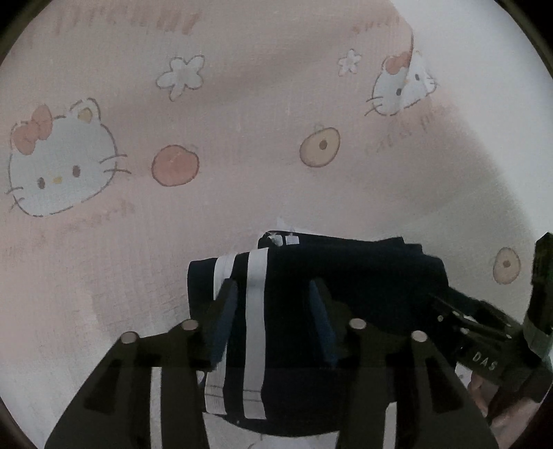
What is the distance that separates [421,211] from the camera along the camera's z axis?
0.271 m

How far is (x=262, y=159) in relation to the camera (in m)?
0.292

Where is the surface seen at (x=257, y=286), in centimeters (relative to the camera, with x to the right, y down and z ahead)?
(-1.0, 3.3, 11.7)

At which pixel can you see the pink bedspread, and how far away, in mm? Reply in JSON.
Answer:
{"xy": [242, 104], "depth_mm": 239}

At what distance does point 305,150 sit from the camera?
0.971ft

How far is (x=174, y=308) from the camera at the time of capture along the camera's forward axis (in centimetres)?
17.6

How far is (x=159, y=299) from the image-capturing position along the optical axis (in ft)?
0.574

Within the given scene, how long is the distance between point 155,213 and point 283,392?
225mm

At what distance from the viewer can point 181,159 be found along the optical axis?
0.254m

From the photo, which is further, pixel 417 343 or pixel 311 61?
pixel 311 61

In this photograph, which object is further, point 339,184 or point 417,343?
point 339,184

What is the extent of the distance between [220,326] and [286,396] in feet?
0.186

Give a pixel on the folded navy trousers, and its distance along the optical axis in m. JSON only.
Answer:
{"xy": [346, 276], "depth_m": 0.128}

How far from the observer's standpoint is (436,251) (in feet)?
0.837

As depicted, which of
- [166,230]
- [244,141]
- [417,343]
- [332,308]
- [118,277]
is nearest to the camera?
[417,343]

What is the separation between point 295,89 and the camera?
0.245 meters

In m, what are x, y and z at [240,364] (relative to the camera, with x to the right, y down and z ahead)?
(-0.019, 0.075, 0.100)

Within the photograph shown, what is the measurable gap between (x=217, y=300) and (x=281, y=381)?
57 millimetres

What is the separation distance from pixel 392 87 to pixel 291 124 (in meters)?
0.183
